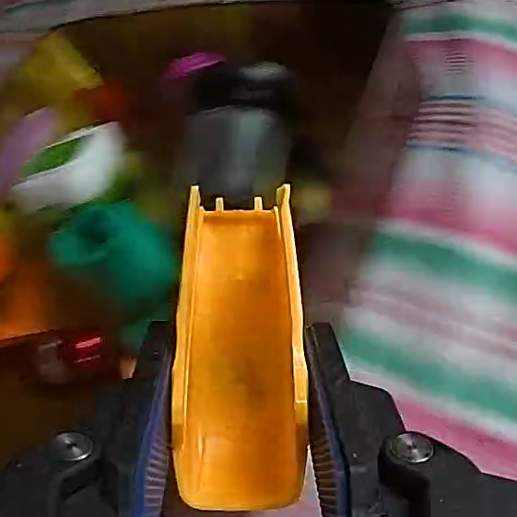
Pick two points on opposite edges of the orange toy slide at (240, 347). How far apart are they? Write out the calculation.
Actual size ≈ 2.4 cm
Endpoints: (176, 349), (301, 347)
Apparent size = √((301 - 176)² + (349 - 347)²) = 125 px
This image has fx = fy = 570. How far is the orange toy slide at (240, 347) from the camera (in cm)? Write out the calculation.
Distance = focal length × actual size / apparent size = 570 × 2.4 / 125 = 10.9 cm
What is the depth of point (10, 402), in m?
0.27
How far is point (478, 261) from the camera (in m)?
0.21
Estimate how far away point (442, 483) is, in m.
0.07
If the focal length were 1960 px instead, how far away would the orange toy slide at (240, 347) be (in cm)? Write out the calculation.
Distance = focal length × actual size / apparent size = 1960 × 2.4 / 125 = 37.6 cm
